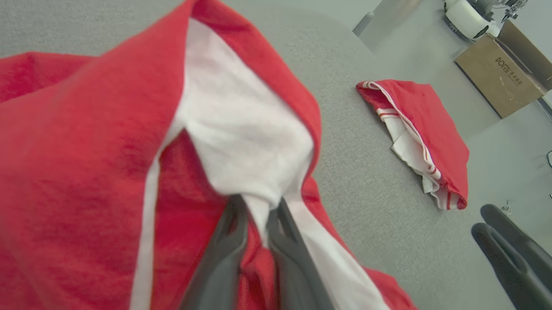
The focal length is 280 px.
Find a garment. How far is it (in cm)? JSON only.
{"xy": [428, 145], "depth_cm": 36.5}
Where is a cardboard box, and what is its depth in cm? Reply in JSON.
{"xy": [513, 73], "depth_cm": 170.4}
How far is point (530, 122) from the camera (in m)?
2.12
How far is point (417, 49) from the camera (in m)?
1.77
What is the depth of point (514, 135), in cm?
181.6
